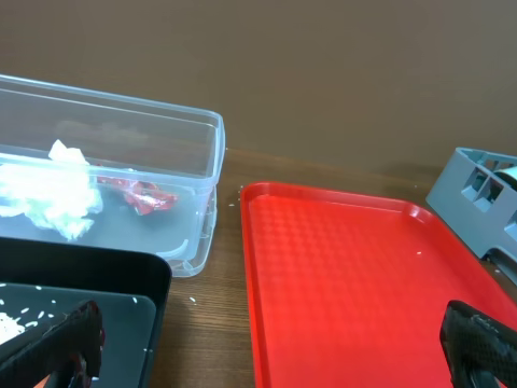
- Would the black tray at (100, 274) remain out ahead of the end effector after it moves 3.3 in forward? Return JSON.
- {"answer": true}
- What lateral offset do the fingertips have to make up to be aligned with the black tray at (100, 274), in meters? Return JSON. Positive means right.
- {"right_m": -0.145}
